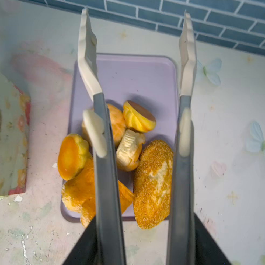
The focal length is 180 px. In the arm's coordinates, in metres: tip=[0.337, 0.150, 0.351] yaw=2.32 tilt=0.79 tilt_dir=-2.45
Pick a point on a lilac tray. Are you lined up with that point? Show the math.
Lilac tray: pixel (131, 75)
Spot straight below the gripper: (131, 194)
Offset right in the picture ≈ -0.004 m
Offset up in the picture ≈ 0.277 m
Picture right, in the arm's axes = (cos(yaw), sin(yaw)) = (cos(2.32), sin(2.32)) = (-0.681, 0.732)
Picture up, in the arm's axes = (-sin(yaw), cos(yaw)) = (-0.732, -0.681)
Move = offset right × picture right + offset up × picture up = -0.004 × (-0.681, 0.732) + 0.277 × (-0.732, -0.681) = (-0.200, -0.192) m
Target = tip + move = (0.337, 0.150) + (-0.200, -0.192) = (0.137, -0.042) m
Length of the move = √((-0.200)² + (-0.192)²) = 0.277 m
Lined up (within 0.02 m)? 0.277 ≥ 0.02, so no
